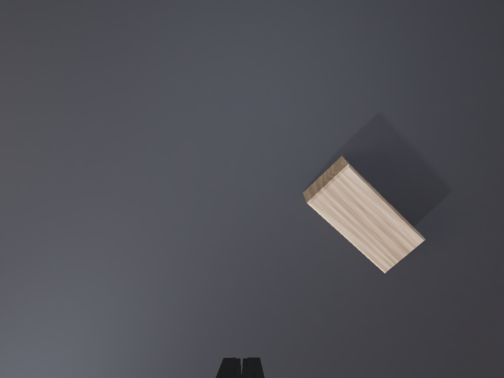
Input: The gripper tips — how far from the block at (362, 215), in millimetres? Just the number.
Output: 114
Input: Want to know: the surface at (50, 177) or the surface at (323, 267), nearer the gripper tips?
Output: surface at (323, 267)
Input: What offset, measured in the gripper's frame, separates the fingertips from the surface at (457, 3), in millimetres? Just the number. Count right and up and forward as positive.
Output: (+100, +106, +118)
